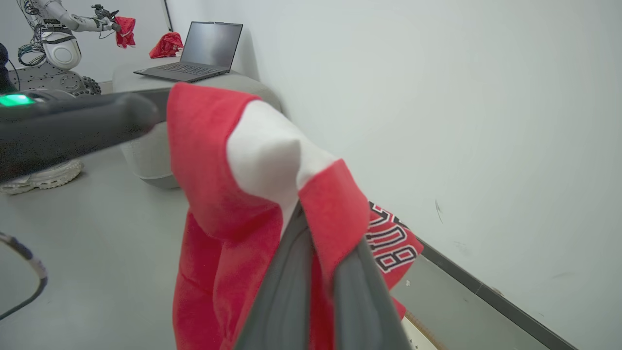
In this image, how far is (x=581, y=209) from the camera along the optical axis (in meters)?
0.322

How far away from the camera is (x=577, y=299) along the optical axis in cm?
37.1
